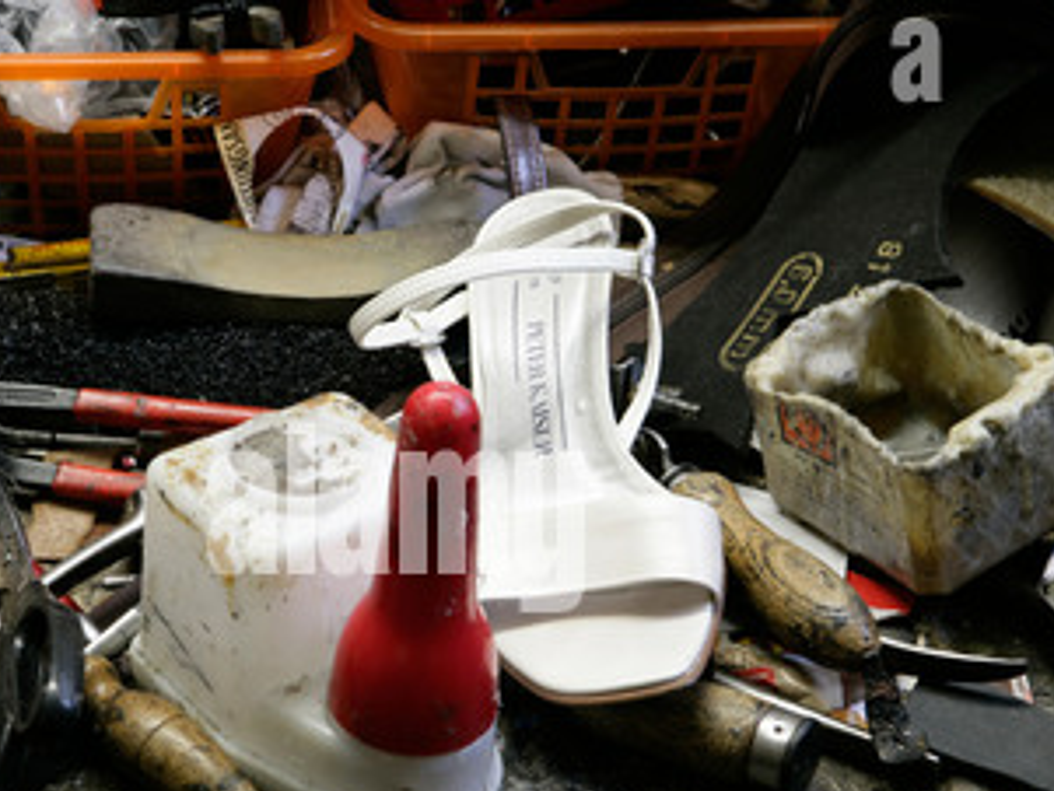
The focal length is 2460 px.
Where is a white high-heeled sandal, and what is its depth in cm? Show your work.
Position in the image: (565, 453)
Opposite edges: (498, 211), (632, 698)
Size in the image = sqrt((632 - 498)**2 + (698 - 211)**2) = 505 px
Real size ~ 20.7 cm
Distance = focal length * real size / size in the image = 2460 * 20.7 / 505 = 100.8 cm
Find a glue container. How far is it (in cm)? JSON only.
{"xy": [288, 617], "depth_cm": 89.9}
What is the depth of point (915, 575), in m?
0.999
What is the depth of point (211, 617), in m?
0.914
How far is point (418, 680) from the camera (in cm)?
86.6
